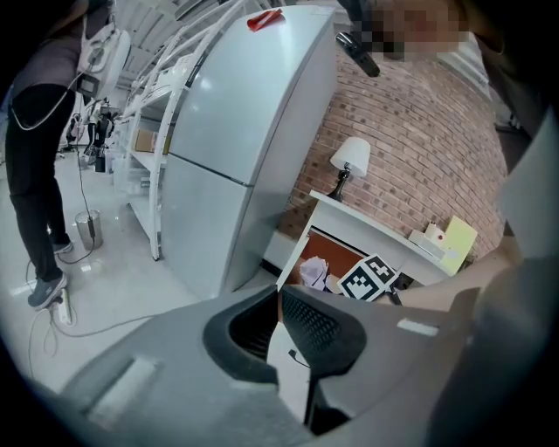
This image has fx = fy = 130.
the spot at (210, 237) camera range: 45.5 cm
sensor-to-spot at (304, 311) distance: 7.9 cm
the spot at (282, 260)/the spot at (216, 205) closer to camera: the spot at (216, 205)
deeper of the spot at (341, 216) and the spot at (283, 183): the spot at (283, 183)
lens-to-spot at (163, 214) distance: 57.1 cm
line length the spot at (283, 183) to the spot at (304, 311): 61.2 cm
